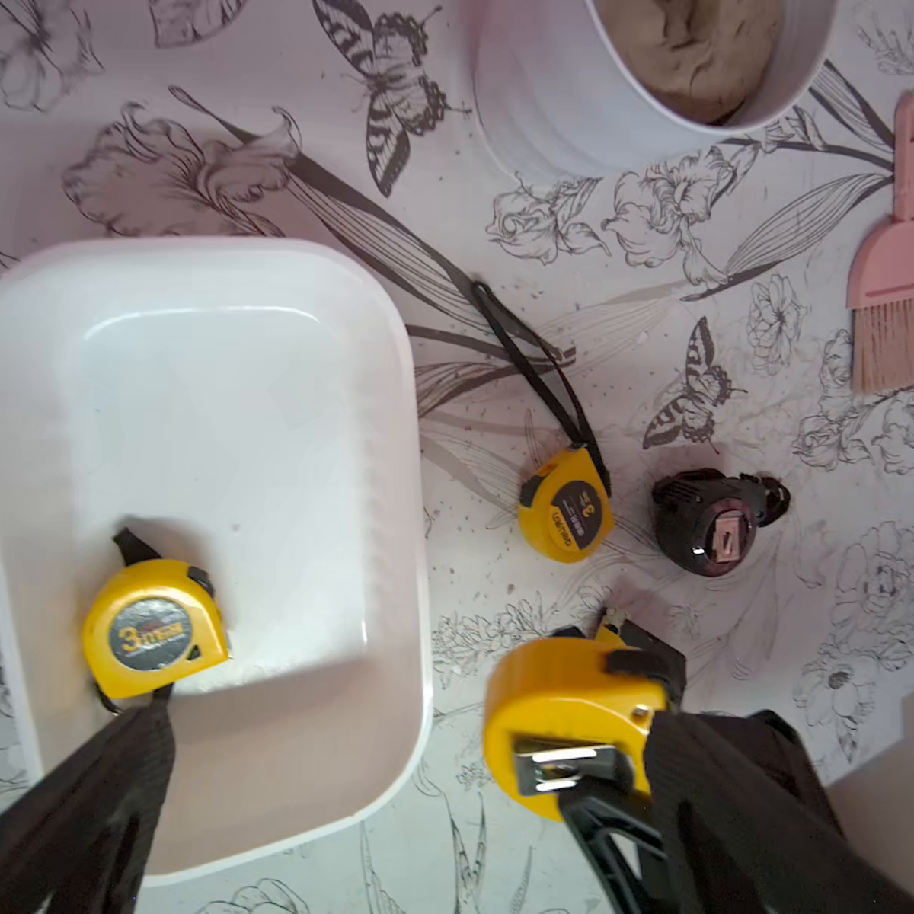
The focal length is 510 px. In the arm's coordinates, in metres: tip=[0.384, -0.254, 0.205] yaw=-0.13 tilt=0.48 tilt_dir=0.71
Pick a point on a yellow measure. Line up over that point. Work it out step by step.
Yellow measure: pixel (154, 636)
Where the gripper would land: (301, 509)
Error right in the image ≈ -0.070 m
Error up in the image ≈ -0.044 m
Image right, in the arm's axes = (cos(yaw), sin(yaw)) = (cos(-0.13), sin(-0.13)) = (0.992, -0.130)
Image up, in the arm's axes = (-sin(yaw), cos(yaw)) = (0.130, 0.992)
Move = error right × image right + error up × image up = -0.070 × (0.992, -0.130) + (-0.044) × (0.130, 0.992) = (-0.075, -0.035) m
Goal = tip + move = (0.384, -0.254) + (-0.075, -0.035) = (0.309, -0.289) m
Length of the move = √((-0.075)² + (-0.035)²) = 0.083 m
Lined up already (within 0.02 m)? 0.083 ≥ 0.02, so no
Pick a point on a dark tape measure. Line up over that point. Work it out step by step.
Dark tape measure: pixel (712, 509)
Where the gripper would land: (301, 509)
Error right in the image ≈ 0.247 m
Error up in the image ≈ -0.011 m
Image right, in the arm's axes = (cos(yaw), sin(yaw)) = (cos(-0.13), sin(-0.13)) = (0.992, -0.130)
Image up, in the arm's axes = (-sin(yaw), cos(yaw)) = (0.130, 0.992)
Move = error right × image right + error up × image up = 0.247 × (0.992, -0.130) + (-0.011) × (0.130, 0.992) = (0.244, -0.043) m
Goal = tip + move = (0.384, -0.254) + (0.244, -0.043) = (0.628, -0.297) m
Length of the move = √(0.244² + (-0.043)²) = 0.248 m
Lined up already (within 0.02 m)? 0.248 ≥ 0.02, so no
